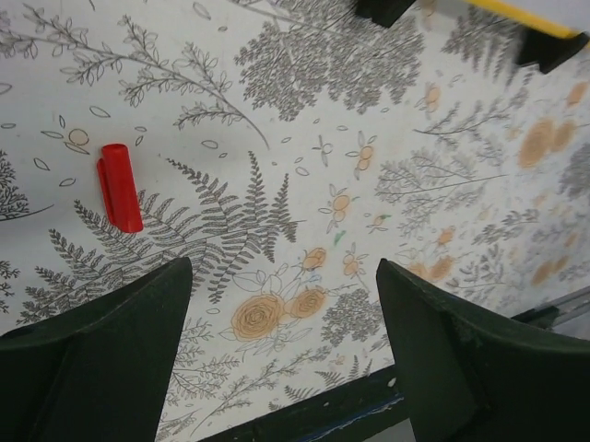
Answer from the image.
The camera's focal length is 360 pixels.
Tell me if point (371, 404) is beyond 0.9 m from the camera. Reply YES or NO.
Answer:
NO
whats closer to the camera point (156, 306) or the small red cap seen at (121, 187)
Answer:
point (156, 306)
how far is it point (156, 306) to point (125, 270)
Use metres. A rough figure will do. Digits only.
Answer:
0.09
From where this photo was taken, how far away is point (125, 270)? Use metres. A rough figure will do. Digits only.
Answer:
0.19
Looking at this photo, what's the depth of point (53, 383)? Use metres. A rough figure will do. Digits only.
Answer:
0.07
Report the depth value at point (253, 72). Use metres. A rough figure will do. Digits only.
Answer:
0.18
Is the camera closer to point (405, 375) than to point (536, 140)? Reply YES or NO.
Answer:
YES
